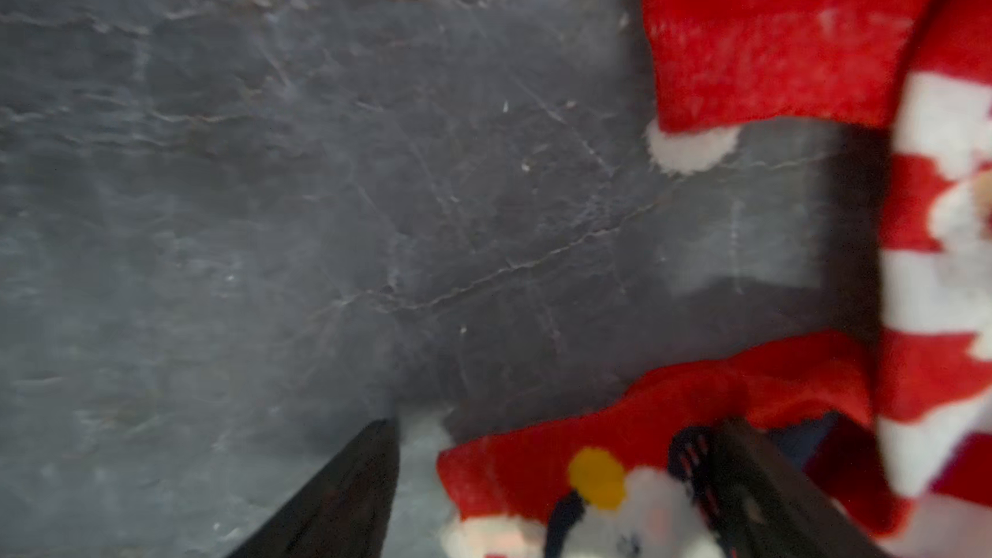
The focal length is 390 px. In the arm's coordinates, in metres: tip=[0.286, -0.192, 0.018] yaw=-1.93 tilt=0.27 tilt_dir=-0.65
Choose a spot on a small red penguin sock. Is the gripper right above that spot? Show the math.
Small red penguin sock: pixel (594, 481)
Where the gripper would land: (547, 442)
Gap right in the picture ≈ 0.009 m
Gap up in the picture ≈ 0.000 m
Picture right, in the arm's axes = (cos(yaw), sin(yaw)) = (cos(-1.93), sin(-1.93)) = (-0.352, -0.936)
Picture up, in the arm's axes = (-sin(yaw), cos(yaw)) = (0.936, -0.352)
Move = gap right × picture right + gap up × picture up = 0.009 × (-0.352, -0.936) + 0.000 × (0.936, -0.352) = (-0.003, -0.008) m
New position = tip + move = (0.286, -0.192) + (-0.003, -0.008) = (0.283, -0.200) m
Distance to move = √((-0.003)² + (-0.008)²) = 0.009 m
Lined up (within 0.02 m)? 0.009 < 0.02, so yes
